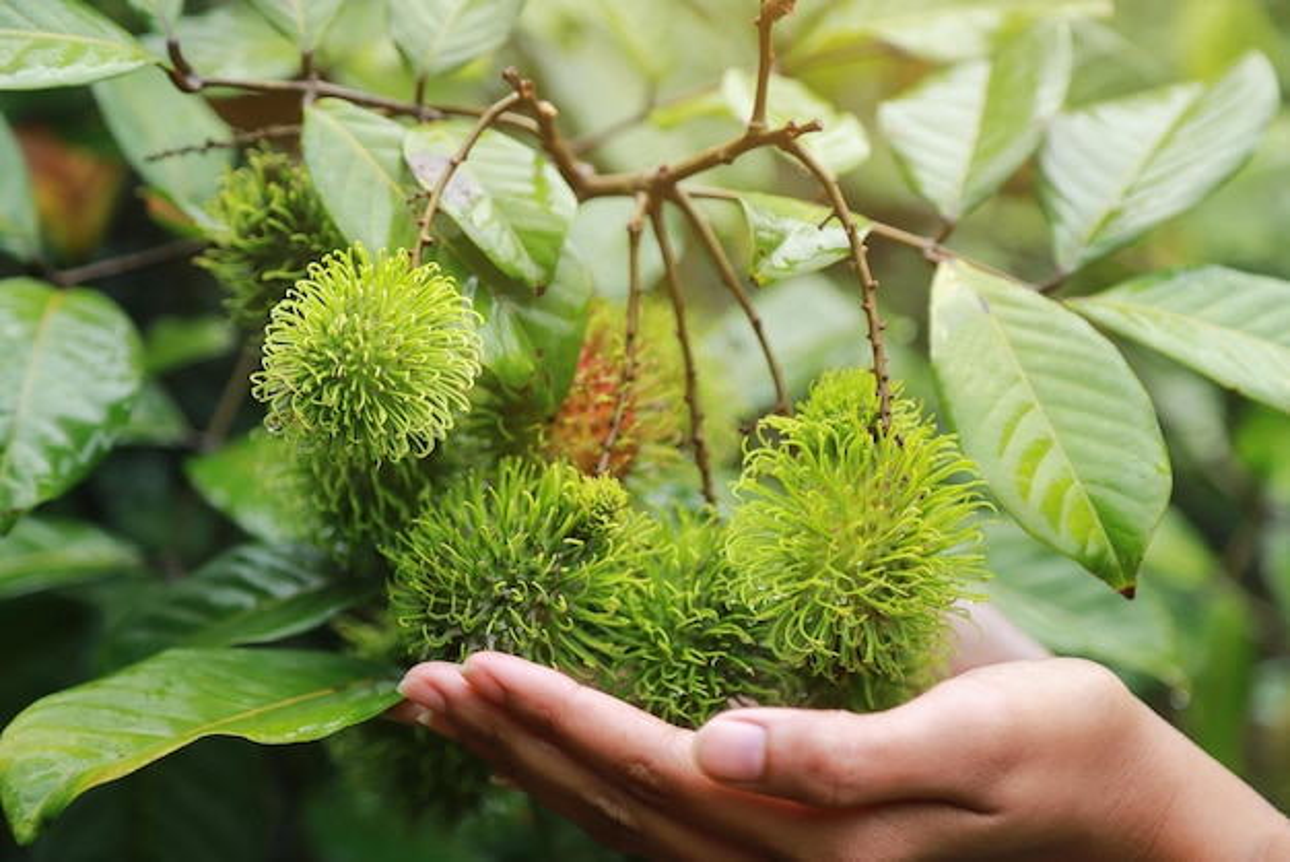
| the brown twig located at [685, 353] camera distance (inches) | 14.8 |
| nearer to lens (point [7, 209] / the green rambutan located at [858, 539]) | green rambutan located at [858, 539] |
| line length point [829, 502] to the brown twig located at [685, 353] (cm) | 6.0 |
